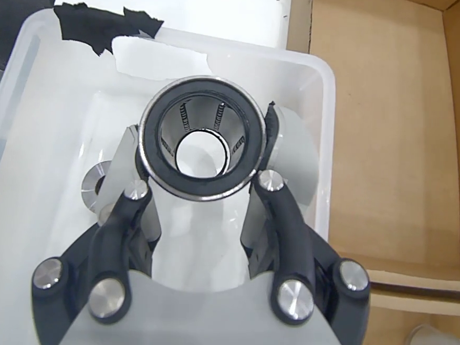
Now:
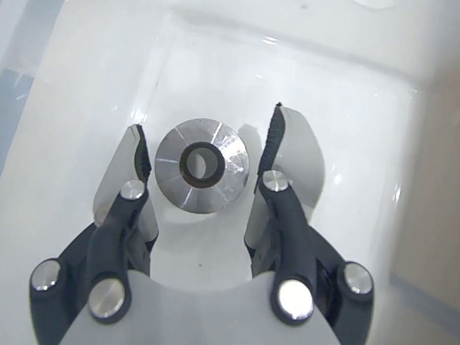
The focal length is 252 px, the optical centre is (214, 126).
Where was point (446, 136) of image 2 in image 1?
hidden
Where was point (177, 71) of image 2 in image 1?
[104, 129]
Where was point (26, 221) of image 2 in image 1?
[3, 243]
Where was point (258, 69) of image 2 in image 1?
hidden
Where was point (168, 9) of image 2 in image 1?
[95, 89]
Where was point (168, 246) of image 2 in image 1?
hidden
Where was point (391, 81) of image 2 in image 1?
hidden
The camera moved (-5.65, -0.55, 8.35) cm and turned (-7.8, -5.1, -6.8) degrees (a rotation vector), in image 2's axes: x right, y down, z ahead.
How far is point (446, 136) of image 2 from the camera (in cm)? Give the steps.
Same point in image 1: hidden, so can't triangulate
Estimated depth ≈ 13.4 cm
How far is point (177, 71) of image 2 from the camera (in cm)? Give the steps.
Same point in image 1: (104, 129)
Lens distortion: small
Corrected for the turn = (104, 129) rotated by (7.8, 5.1, 6.8) degrees = (131, 84)
Shift in x = 131 - 177 = -46 px
Pixels from centre = 131 - 214 = -83 px
Depth = (focal length × move right - pixels from centre × move ahead) / shift = (252 × (-5.65) - (-83) × 8.35) / (-46) = (-1423.8 - (-693.05)) / (-46) = -730.75 / (-46) = 15.9 cm
